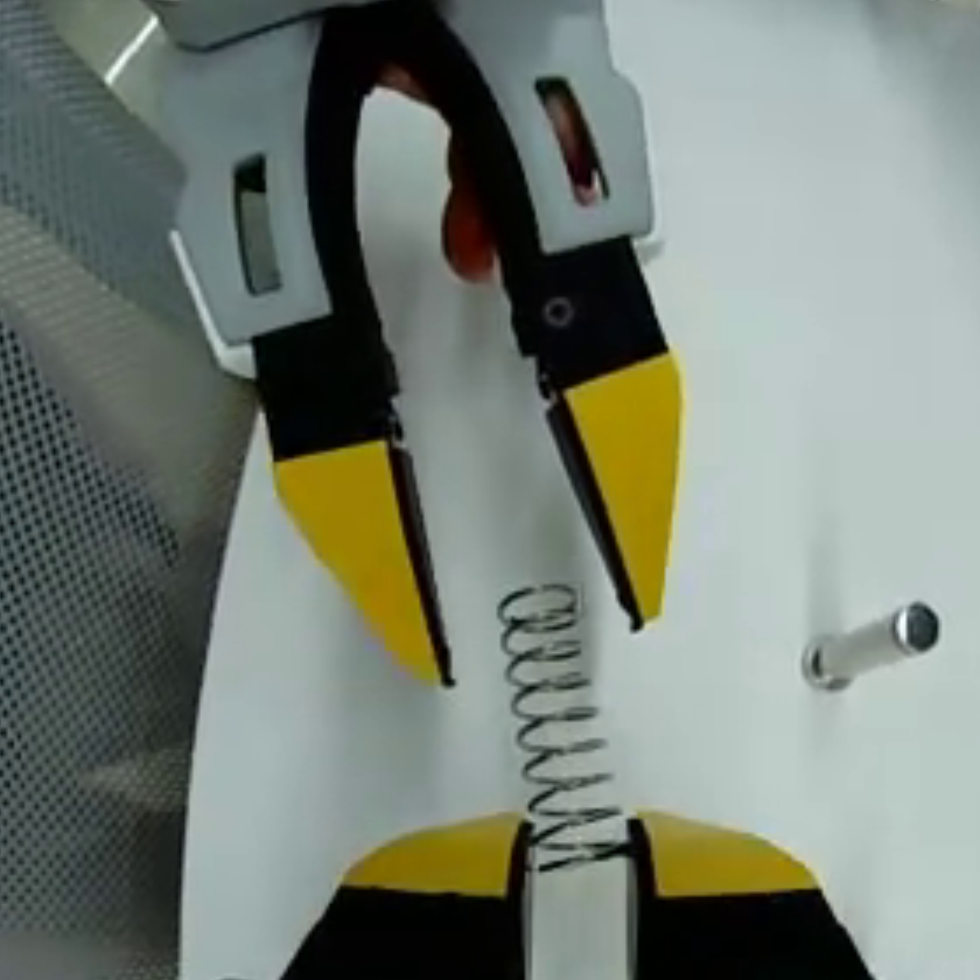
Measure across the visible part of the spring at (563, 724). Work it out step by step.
Actual size ≈ 2.3 cm
Edges: (514, 733), (597, 719)
Size in the image = sqrt((597 - 514)^2 + (733 - 719)^2) = 84 px
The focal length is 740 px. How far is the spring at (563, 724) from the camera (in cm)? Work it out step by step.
Distance from the camera = focal length * actual size / size in the image = 740 * 2.3 / 84 = 20.3 cm
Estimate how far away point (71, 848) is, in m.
0.189
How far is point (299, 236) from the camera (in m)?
0.115
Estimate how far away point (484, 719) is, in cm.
19.8
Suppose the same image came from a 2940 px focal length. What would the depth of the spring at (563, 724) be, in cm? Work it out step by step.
Distance from the camera = focal length * actual size / size in the image = 2940 * 2.3 / 84 = 80.5 cm
